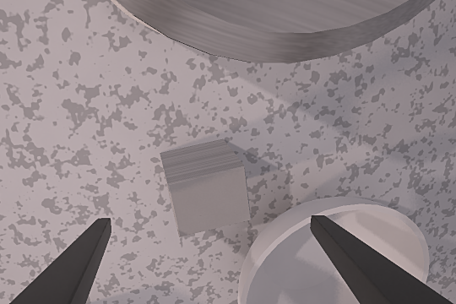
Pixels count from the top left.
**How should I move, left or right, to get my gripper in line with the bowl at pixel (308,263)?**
Right

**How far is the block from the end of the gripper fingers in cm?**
2.0 centimeters

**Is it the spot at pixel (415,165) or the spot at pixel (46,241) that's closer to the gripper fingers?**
The spot at pixel (46,241)

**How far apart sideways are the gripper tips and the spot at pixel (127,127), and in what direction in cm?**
3.7 centimeters to the left

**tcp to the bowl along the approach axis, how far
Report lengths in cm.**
6.7 centimeters

